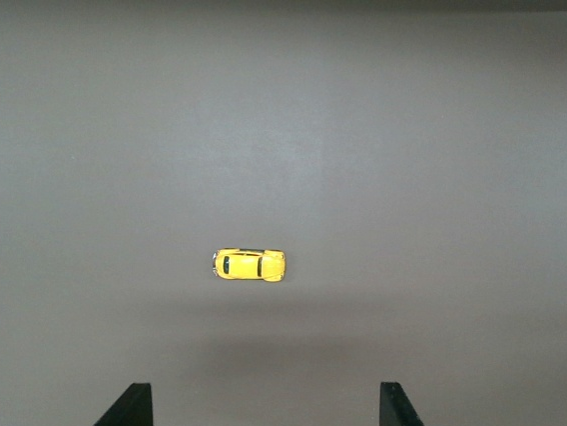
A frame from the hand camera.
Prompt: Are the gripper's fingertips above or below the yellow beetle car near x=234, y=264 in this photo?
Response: Below.

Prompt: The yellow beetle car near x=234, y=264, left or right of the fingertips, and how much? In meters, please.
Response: 0.08 m to the left.

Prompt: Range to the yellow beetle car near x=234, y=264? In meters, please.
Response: 0.58 m.

